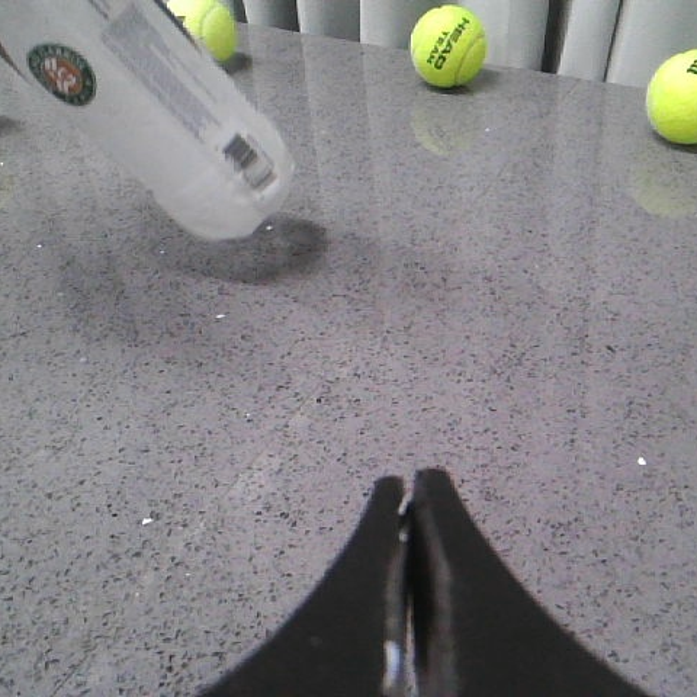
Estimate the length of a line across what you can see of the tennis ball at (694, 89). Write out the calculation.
True span ≈ 6.5 cm
Edge pixels: (694, 50), (694, 143)
Apparent span = 143 − 50 = 93 px
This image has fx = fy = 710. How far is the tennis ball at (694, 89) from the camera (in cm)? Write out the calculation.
Distance = focal length × true span / apparent span = 710 × 6.5 / 93 = 49.6 cm
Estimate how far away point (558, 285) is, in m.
0.412
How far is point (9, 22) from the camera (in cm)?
29.8
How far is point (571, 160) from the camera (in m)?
0.529
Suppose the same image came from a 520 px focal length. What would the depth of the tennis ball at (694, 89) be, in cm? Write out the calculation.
Distance = focal length × true span / apparent span = 520 × 6.5 / 93 = 36.3 cm
